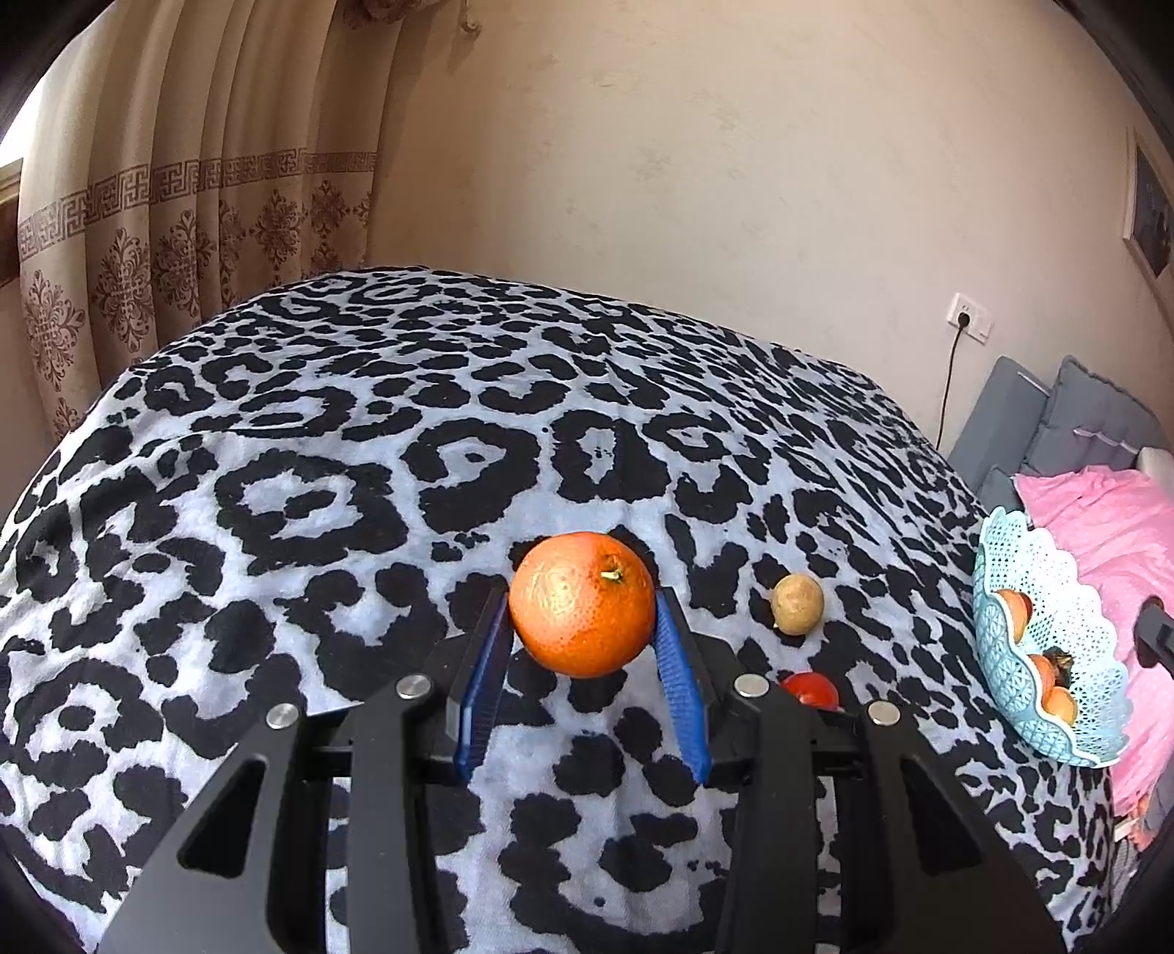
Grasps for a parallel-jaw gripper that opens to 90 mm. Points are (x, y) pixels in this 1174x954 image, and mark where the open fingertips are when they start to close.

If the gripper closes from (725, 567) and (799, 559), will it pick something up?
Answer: No

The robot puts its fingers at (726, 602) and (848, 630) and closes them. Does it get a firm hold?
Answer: Yes

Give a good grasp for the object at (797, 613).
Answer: [[755, 575], [827, 646]]

